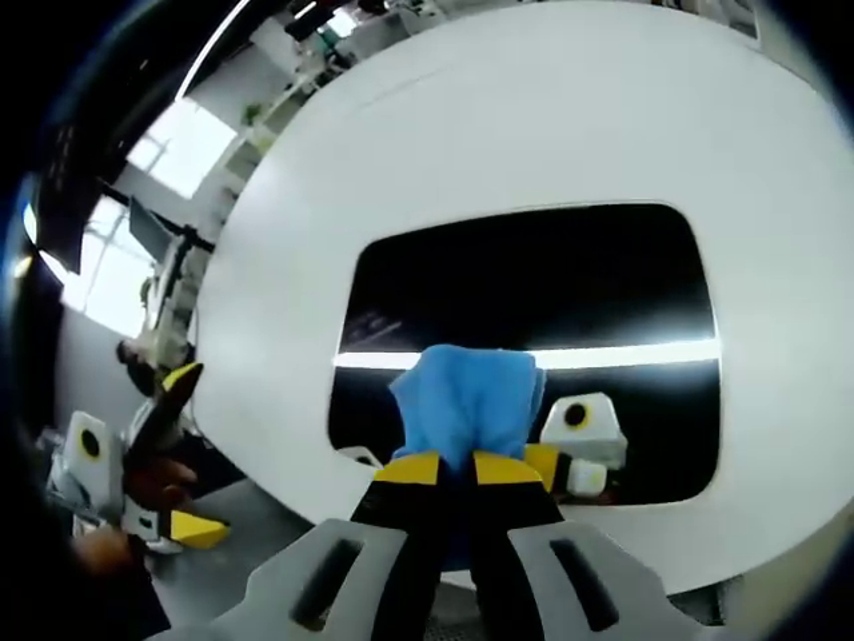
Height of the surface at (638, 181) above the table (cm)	0.0
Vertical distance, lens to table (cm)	14.0
